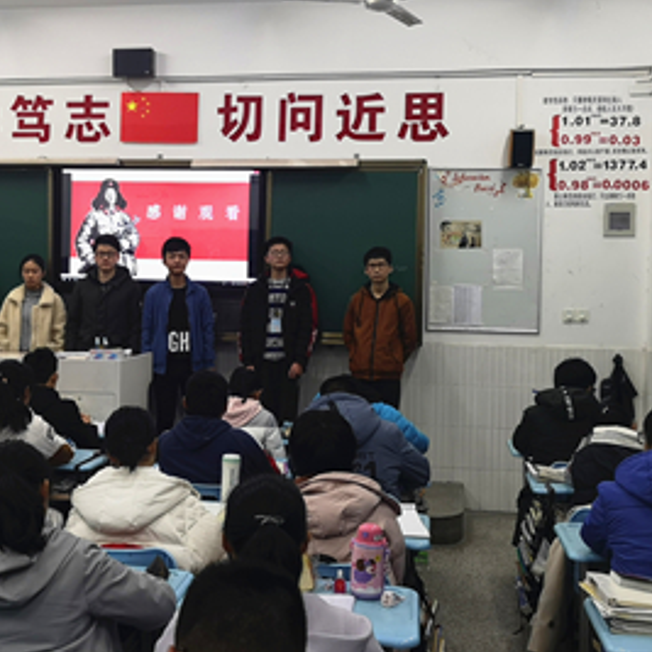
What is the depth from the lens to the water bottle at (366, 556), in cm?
272.0
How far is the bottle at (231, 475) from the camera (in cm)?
342.3
